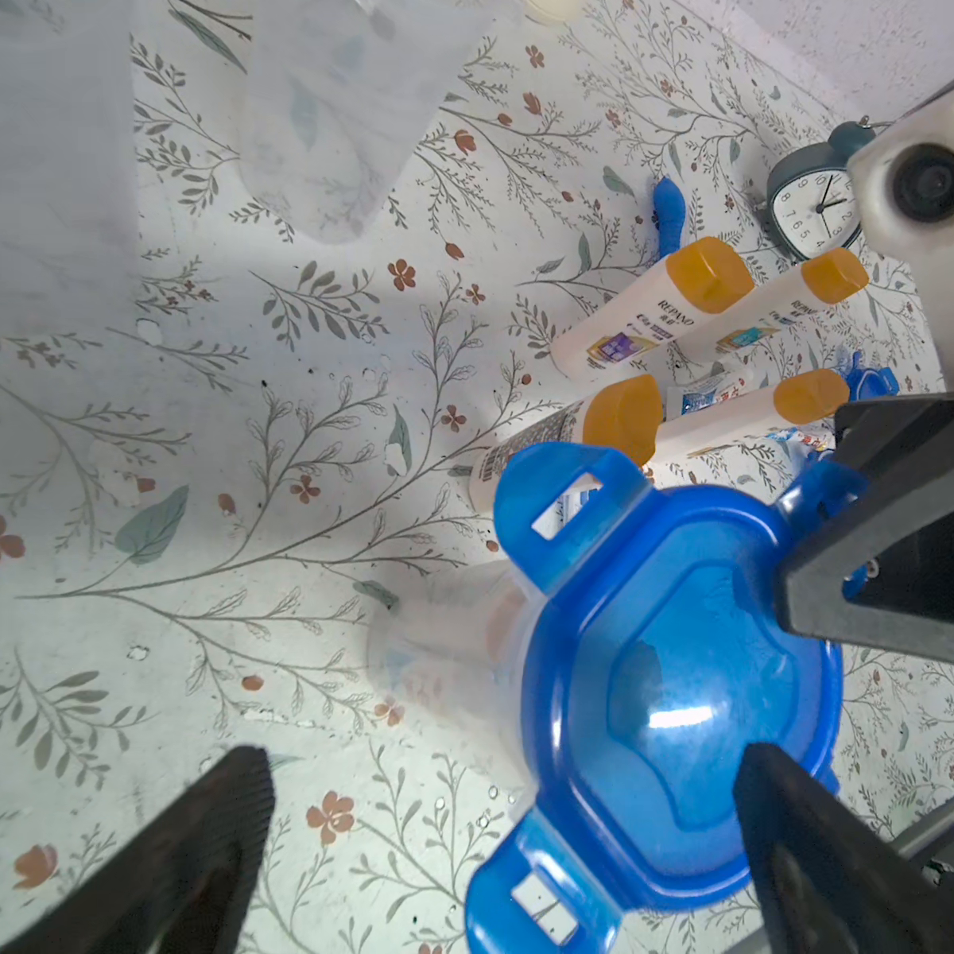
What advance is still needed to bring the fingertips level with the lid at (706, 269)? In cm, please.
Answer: About 20.2 cm
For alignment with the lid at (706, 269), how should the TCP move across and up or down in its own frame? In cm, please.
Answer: Right: 8.9 cm, up: 5.5 cm
